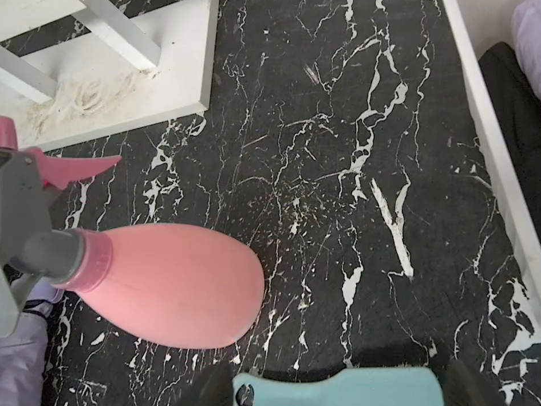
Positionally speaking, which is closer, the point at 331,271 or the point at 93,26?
the point at 331,271

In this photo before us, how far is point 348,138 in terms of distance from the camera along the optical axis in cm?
33.8

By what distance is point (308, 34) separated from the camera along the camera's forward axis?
1.298 ft

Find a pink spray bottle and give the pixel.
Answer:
[163, 284]

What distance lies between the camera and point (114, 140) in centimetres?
48.3

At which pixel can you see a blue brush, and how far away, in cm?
[343,400], 26.7 cm

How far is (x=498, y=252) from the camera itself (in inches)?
10.05

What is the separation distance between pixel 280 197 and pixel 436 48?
192 millimetres

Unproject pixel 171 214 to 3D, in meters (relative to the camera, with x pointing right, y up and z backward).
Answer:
(-0.093, -0.008, -0.408)

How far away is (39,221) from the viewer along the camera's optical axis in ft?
0.69

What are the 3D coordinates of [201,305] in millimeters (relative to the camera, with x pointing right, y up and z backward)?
(-42, -62, -277)

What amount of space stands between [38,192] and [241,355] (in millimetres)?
191

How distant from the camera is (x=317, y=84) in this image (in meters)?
0.37

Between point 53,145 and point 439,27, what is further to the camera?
point 53,145

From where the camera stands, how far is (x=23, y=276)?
0.21 metres

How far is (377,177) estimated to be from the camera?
315mm

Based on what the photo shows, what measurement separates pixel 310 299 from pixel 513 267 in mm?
154

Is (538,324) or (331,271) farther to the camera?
(331,271)

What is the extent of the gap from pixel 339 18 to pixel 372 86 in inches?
3.65
